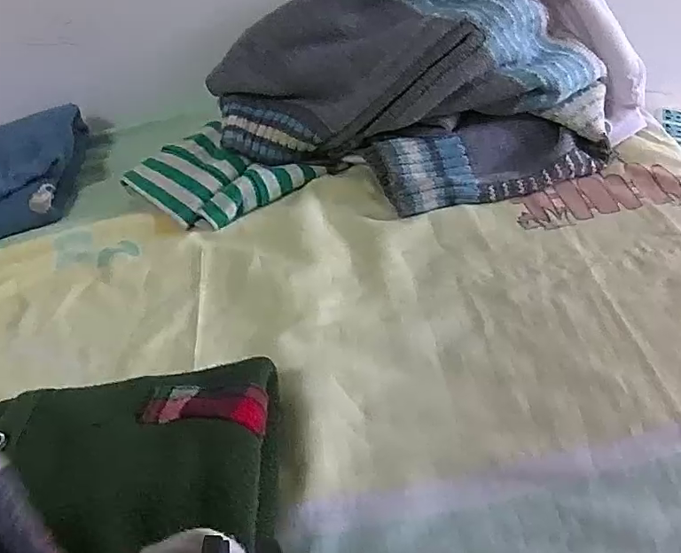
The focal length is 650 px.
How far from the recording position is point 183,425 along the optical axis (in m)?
0.265

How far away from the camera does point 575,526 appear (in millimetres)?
237

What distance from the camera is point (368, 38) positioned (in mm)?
450

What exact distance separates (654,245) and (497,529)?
21.6 centimetres

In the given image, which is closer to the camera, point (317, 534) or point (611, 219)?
point (317, 534)

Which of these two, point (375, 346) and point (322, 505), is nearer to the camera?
point (322, 505)

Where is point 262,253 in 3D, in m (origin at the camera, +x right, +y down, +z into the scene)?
(-0.050, -0.016, 0.427)

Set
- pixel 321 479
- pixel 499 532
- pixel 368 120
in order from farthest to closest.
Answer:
pixel 368 120 > pixel 321 479 > pixel 499 532

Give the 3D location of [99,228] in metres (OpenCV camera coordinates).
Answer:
(-0.188, -0.042, 0.498)

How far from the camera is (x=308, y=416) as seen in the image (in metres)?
0.308

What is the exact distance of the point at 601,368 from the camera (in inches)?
11.86

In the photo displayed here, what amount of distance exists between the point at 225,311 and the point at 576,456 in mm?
219

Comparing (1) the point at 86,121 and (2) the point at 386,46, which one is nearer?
(2) the point at 386,46

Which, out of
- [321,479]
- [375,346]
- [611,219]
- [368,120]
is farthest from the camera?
[368,120]

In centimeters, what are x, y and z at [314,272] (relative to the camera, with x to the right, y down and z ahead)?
(-1.6, -0.2, 39.6)

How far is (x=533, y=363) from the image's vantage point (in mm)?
312

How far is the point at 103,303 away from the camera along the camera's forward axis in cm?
42.5

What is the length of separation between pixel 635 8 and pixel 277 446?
0.658m

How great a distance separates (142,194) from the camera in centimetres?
51.1

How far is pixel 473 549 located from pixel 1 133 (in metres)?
0.608

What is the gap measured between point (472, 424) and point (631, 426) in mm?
74

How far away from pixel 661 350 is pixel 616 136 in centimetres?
21.6

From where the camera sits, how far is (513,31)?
0.428 m
